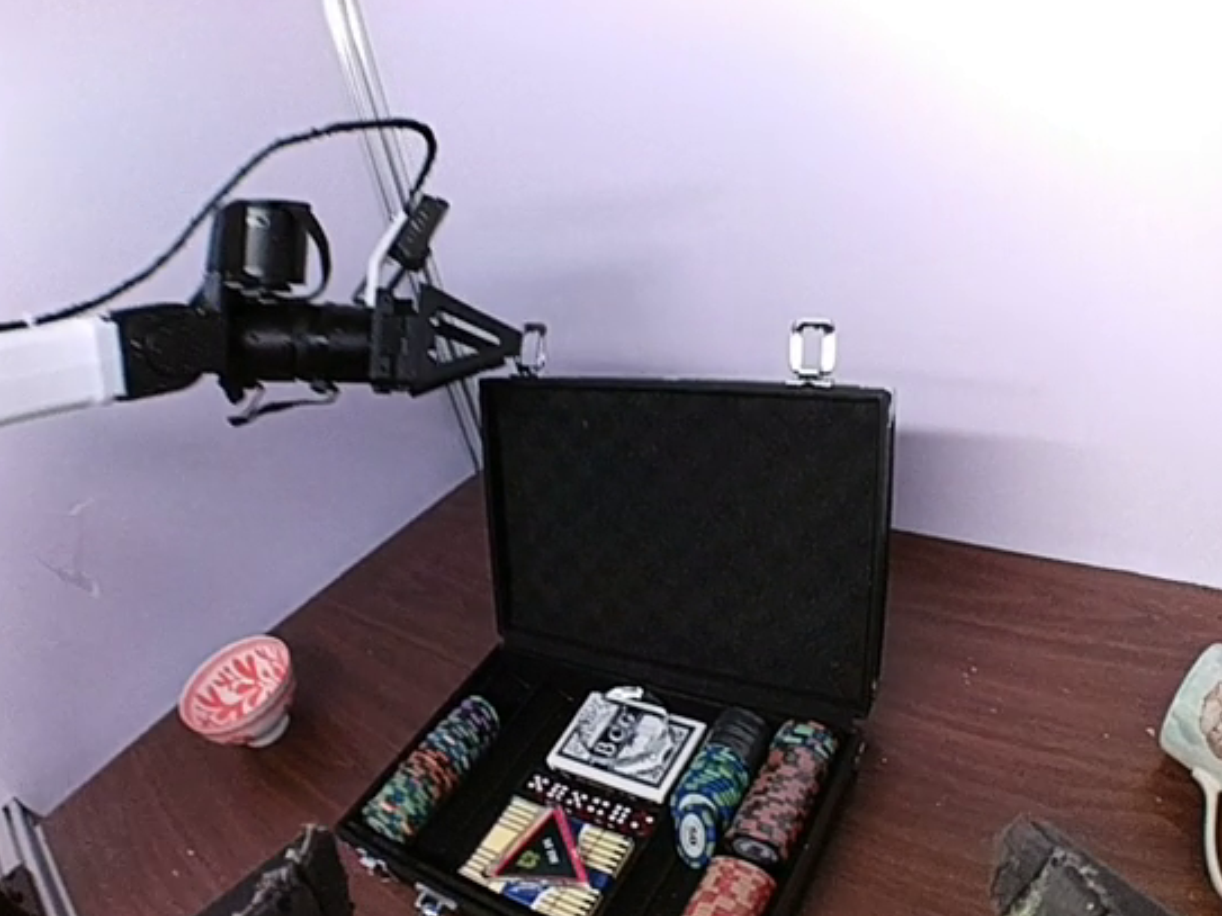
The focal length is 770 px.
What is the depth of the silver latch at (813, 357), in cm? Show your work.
Physical span: about 3.8 cm
Endpoints: (813, 318), (813, 383)
Apparent span = 383 - 318 = 65 px
Depth = focal length * physical span / apparent span = 770 * 3.8 / 65 = 45.0 cm
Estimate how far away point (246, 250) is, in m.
0.436
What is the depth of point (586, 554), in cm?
54.4
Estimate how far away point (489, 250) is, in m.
0.807
